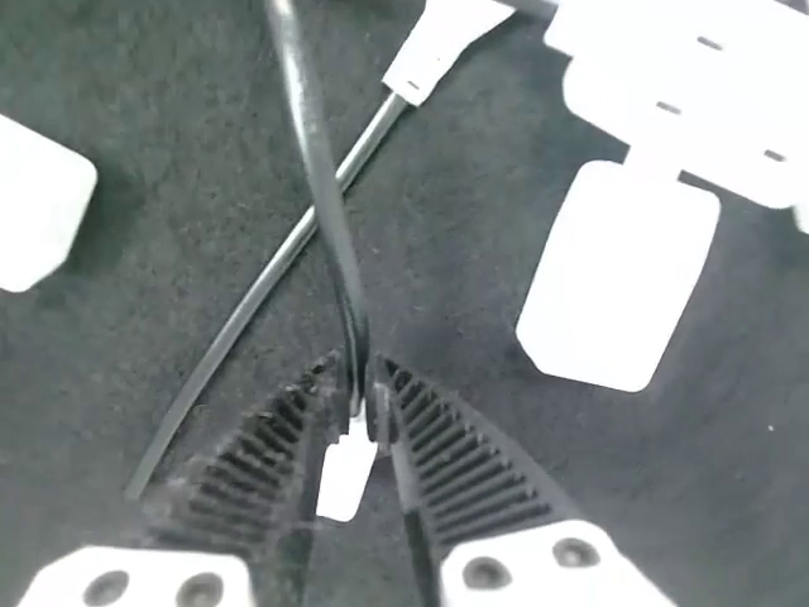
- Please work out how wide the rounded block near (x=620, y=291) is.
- Approximately 4.1 cm
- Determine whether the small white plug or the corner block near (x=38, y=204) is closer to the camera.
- The corner block
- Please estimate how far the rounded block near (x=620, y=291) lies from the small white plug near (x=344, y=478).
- Approximately 9.3 cm
